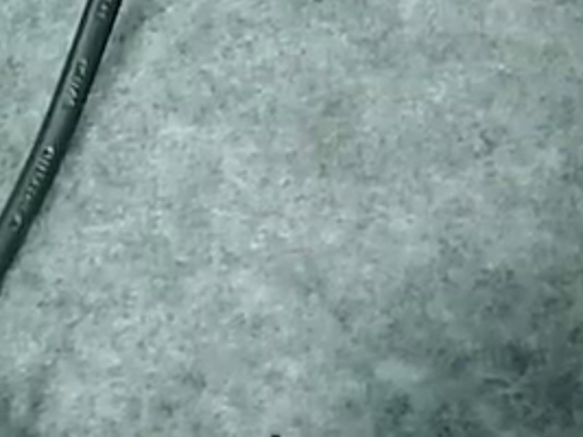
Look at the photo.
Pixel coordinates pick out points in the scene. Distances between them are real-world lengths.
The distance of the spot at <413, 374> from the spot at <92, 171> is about 67mm.
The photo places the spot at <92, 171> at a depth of 177mm.
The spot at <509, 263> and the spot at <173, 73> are 68mm apart.
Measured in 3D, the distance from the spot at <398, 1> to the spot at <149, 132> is 49mm.
